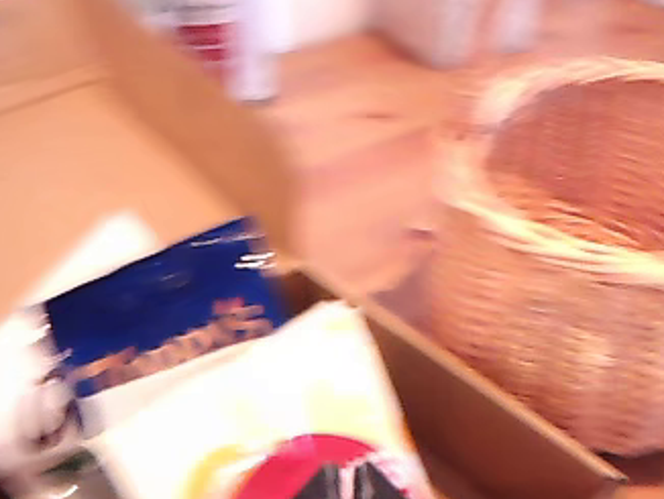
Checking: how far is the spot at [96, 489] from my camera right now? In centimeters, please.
about 34.6 cm

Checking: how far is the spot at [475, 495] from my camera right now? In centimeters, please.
about 38.8 cm

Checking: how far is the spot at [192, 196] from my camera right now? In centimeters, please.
about 45.5 cm

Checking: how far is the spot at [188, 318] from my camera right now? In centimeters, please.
about 36.2 cm

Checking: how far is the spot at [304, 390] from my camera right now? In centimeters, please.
about 34.2 cm

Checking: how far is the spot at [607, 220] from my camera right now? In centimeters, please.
about 50.6 cm

